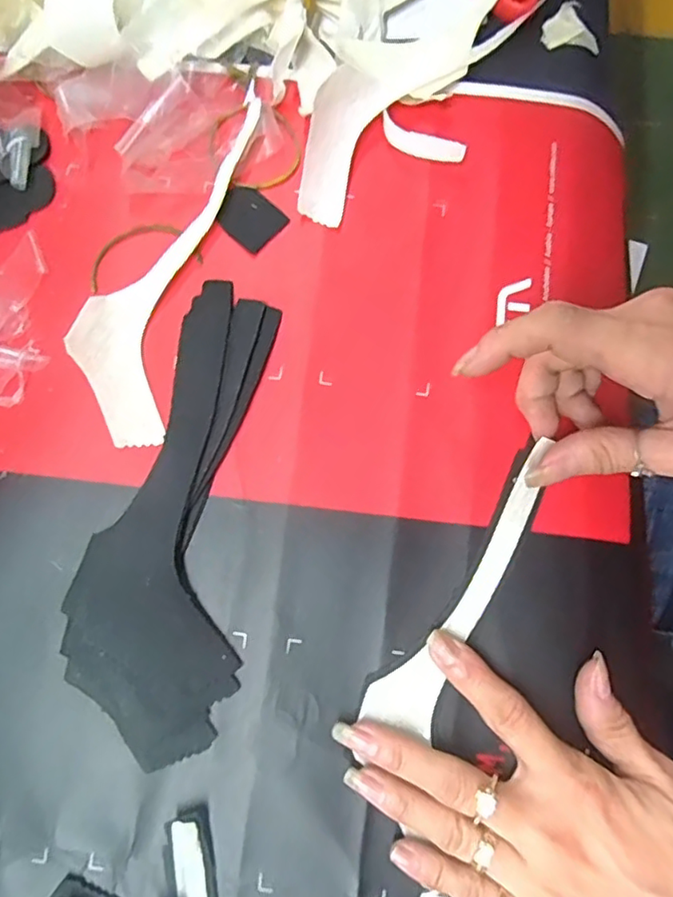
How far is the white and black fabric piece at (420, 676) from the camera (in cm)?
26.7
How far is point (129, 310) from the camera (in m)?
0.28
